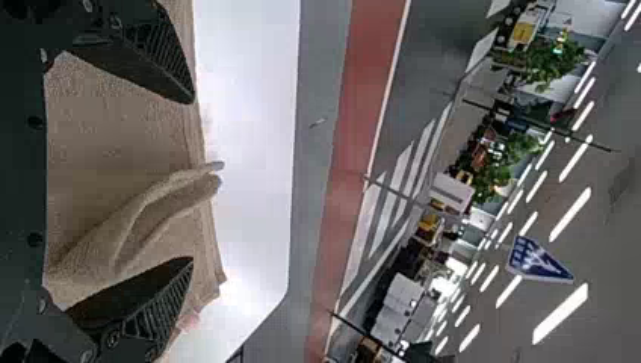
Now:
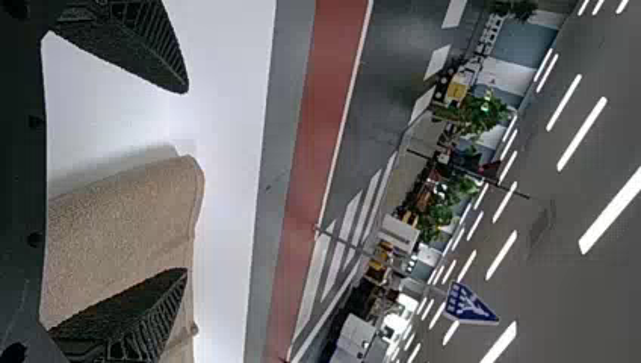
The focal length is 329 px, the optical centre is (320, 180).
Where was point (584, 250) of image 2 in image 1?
out of view
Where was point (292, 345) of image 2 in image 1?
[339, 299]
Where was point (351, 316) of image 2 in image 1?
[398, 276]
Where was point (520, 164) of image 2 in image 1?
[598, 115]
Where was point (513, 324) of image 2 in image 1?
[583, 287]
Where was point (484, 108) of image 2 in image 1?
[557, 50]
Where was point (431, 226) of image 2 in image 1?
[486, 186]
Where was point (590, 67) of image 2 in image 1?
out of view
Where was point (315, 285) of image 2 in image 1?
[363, 240]
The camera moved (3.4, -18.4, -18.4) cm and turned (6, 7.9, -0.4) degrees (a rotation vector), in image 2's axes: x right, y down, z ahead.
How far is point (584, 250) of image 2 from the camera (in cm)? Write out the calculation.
Match in image 1: out of view, so can't triangulate
Depth by eye ≈ 349.8 cm
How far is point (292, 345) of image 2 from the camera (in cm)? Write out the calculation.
Match in image 1: (339, 299)
Lens distortion: small
Without the rotation = (339, 299) rotated by (-6, -7.9, 0.4) degrees = (292, 340)
Disparity in y = 340 − 345 = -5 px, too small to triangulate
Depth by eye ≈ 526.1 cm
